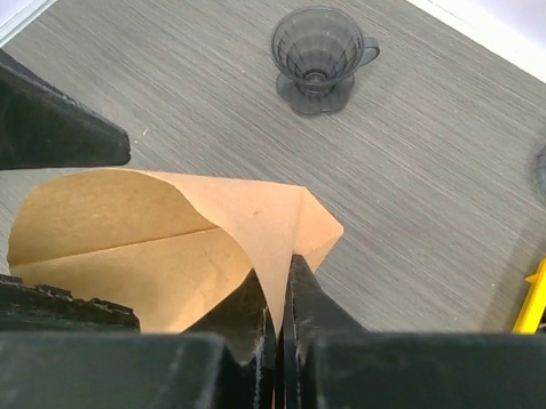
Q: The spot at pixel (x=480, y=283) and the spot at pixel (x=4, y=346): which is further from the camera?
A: The spot at pixel (x=480, y=283).
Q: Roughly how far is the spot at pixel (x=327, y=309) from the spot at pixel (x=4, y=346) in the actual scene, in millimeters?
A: 68 millimetres.
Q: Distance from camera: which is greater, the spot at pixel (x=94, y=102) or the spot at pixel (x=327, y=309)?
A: The spot at pixel (x=94, y=102).
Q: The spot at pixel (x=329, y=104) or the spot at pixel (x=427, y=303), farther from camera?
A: The spot at pixel (x=329, y=104).
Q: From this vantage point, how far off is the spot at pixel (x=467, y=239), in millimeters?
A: 496 millimetres.
